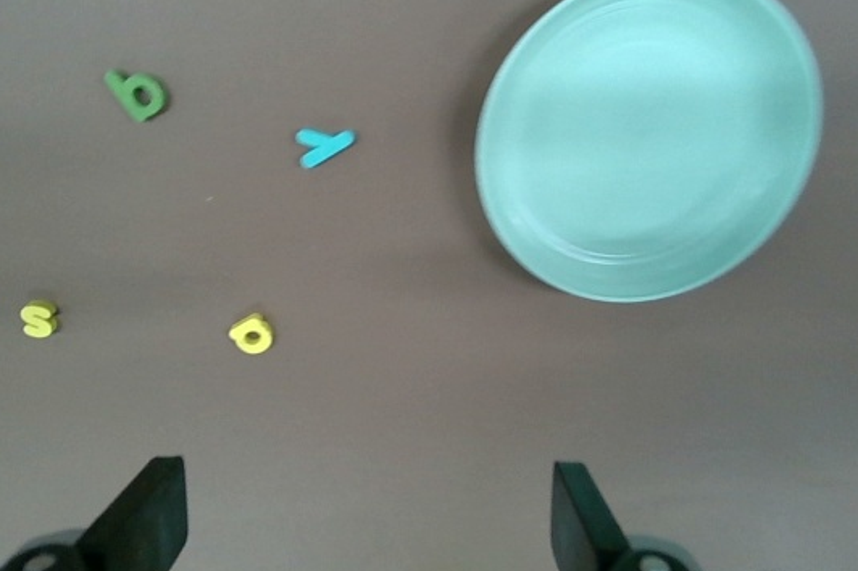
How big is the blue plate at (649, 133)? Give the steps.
True size: about 19.9 cm
Edge pixels: (520, 262), (777, 4)
Apparent size = sqrt((777 - 520)^2 + (262 - 4)^2) = 364 px
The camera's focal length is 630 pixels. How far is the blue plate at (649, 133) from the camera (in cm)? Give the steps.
Depth = focal length * true size / apparent size = 630 * 19.9 / 364 = 34.4 cm
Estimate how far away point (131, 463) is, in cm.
47.5
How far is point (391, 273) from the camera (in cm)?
41.7
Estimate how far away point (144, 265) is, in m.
0.41
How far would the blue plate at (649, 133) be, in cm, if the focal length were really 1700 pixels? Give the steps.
Depth = focal length * true size / apparent size = 1700 * 19.9 / 364 = 92.9 cm
